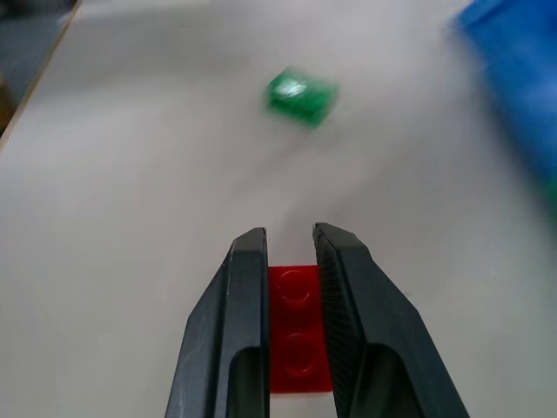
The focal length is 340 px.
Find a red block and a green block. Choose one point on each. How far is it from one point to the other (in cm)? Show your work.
Red block: pixel (295, 326), depth ≈ 8.5 cm
Green block: pixel (300, 97), depth ≈ 18.6 cm
Gap across the image ≈ 9.0 cm
Depth gap = 18.6 - 8.5 = 10.1 cm
Distance = sqrt(gap across the image^2 + depth gap^2) = sqrt(9.0^2 + 10.1^2) = 13.5 cm
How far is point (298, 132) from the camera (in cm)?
17.7
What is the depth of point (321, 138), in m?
0.175
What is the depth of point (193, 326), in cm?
6.4
